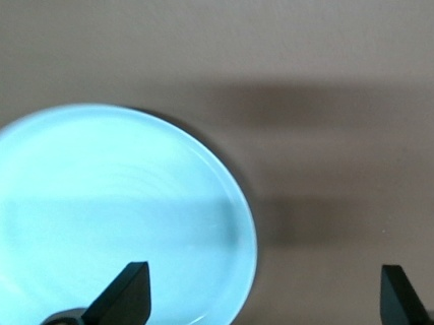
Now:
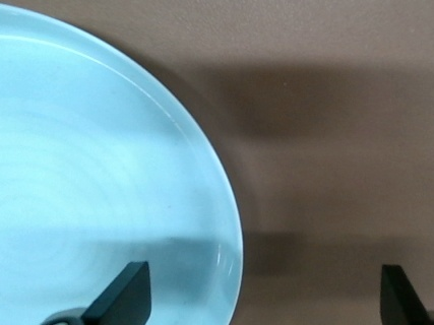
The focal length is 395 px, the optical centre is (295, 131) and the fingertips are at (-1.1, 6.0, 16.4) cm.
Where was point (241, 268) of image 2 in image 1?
[256, 236]
